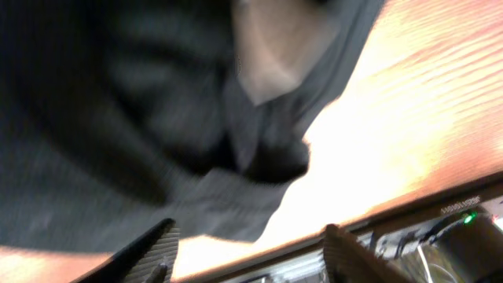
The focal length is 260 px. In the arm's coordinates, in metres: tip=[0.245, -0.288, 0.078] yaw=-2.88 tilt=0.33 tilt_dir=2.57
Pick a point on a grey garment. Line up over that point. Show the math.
Grey garment: pixel (140, 144)
Where the gripper would land: (220, 110)
Offset right in the image ≈ -0.052 m
Offset up in the image ≈ -0.017 m
Image right, in the arm's axes = (cos(yaw), sin(yaw)) = (cos(-2.88), sin(-2.88)) = (-0.966, -0.259)
Image up, in the arm's axes = (-sin(yaw), cos(yaw)) = (0.259, -0.966)
Move = offset right × image right + offset up × image up = -0.052 × (-0.966, -0.259) + (-0.017) × (0.259, -0.966) = (0.046, 0.030) m
New position = tip + move = (0.245, -0.288) + (0.046, 0.030) = (0.291, -0.258) m
Length of the move = √(0.046² + 0.030²) = 0.055 m
Already lined up (within 0.02 m)? 0.055 ≥ 0.02, so no
